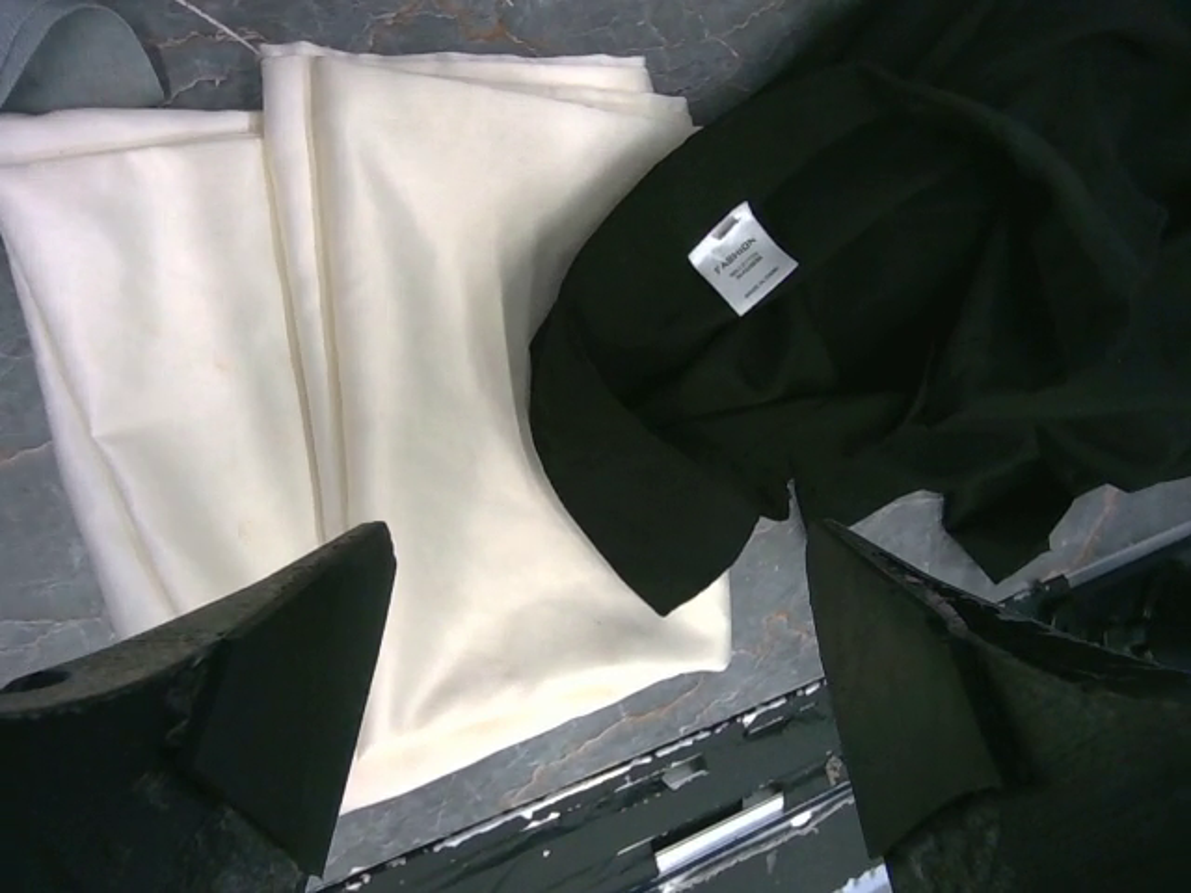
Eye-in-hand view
[request] For moving the cream cloth at (283, 320) to the black fabric at (970, 168), state the direction in the image: up or down.
[reply] Up
[request] Which is it in the photo: is the black fabric at (970, 168) to the left or to the right of the white label?
[reply] Right
[request] If the robot picked up the cream cloth at (283, 320), would it need to carry it left or right to reach the black fabric at (970, 168)?
[reply] Right
[request] From this view, does the white label appear narrower than 1 cm?
[reply] No
